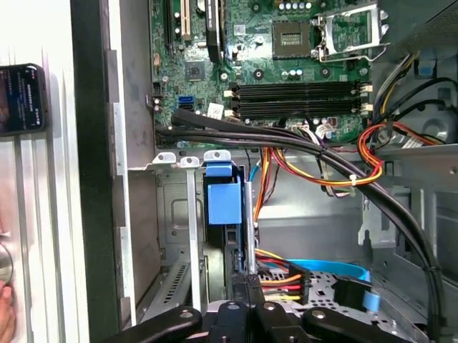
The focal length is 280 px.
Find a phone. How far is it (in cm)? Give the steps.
Location: (23, 86)
Edges: (23, 64), (23, 133)
Size in pixels = 133 - 64 = 69 px
Real size ≈ 7.9 cm
Depth = focal length * real size / size in pixels = 280 * 7.9 / 69 = 32.1 cm
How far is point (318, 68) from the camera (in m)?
0.318
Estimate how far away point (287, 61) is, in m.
0.319
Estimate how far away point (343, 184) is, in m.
0.238
